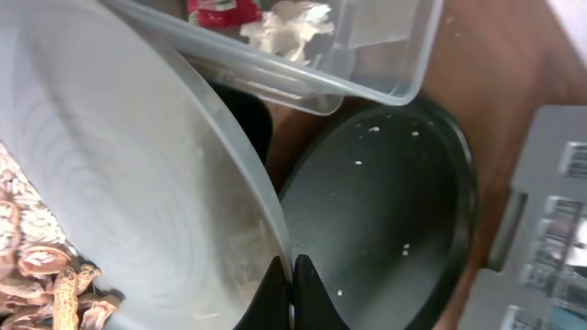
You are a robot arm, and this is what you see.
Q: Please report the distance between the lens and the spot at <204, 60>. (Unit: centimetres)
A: 21.7 cm from the camera.
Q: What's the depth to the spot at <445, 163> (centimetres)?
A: 41.2 cm from the camera.
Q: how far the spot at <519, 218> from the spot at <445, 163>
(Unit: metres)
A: Best guess: 0.234 m.
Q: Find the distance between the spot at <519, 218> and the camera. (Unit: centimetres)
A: 51.7 cm or so.
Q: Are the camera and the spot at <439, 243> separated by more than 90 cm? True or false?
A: false
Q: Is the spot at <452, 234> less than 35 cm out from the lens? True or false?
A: false
